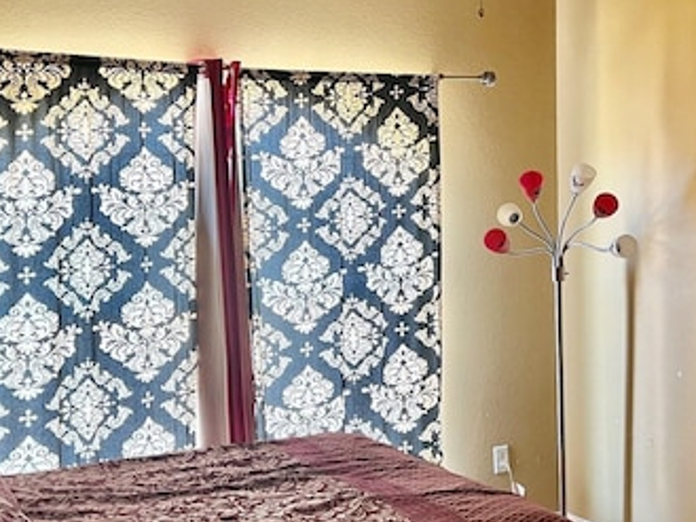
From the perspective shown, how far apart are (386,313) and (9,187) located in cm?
159

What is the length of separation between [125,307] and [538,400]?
6.47 ft

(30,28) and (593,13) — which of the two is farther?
(593,13)

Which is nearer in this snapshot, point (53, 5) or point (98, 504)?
point (98, 504)

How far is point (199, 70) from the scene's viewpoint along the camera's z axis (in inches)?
159

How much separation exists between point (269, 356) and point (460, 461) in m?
1.04

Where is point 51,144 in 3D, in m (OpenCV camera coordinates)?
(-1.04, -0.41, 3.79)

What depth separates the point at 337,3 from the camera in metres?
4.40

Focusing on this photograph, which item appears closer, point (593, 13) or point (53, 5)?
point (53, 5)

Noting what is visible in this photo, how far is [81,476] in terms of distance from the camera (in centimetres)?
325

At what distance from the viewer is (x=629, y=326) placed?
4.52 metres

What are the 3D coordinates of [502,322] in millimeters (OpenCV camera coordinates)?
(682, 269, 4824)

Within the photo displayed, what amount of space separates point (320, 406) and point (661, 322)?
55.2 inches

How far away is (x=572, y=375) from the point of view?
4889mm

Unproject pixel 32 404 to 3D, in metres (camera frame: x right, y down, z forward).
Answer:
(-1.09, 0.50, 3.79)

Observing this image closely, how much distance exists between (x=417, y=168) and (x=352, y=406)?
1.02m

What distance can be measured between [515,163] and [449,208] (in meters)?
0.40

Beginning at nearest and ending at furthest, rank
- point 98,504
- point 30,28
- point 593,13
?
point 98,504 < point 30,28 < point 593,13

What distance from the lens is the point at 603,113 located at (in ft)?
15.3

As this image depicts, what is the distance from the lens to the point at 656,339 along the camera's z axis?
439 cm

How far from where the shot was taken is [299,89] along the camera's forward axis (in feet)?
14.0

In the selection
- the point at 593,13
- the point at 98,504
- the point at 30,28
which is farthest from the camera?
the point at 593,13

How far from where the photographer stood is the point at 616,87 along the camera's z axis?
180 inches
